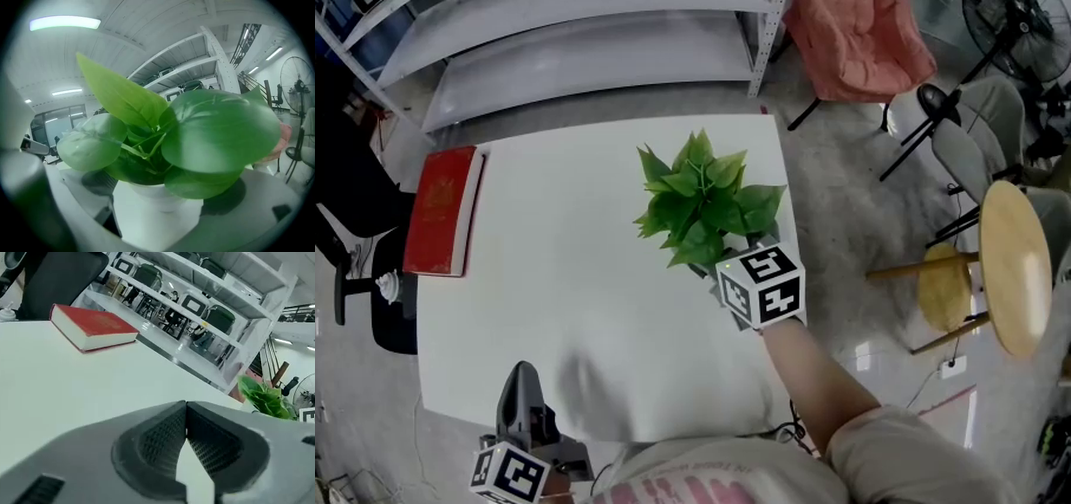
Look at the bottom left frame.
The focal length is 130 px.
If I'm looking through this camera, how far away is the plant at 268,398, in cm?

26.8 cm

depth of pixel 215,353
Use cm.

408.8 cm

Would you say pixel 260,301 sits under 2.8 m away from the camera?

Yes

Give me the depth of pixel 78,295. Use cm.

54.3 cm

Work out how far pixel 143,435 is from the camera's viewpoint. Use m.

0.079 m

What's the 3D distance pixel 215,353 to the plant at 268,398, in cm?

425.9 cm

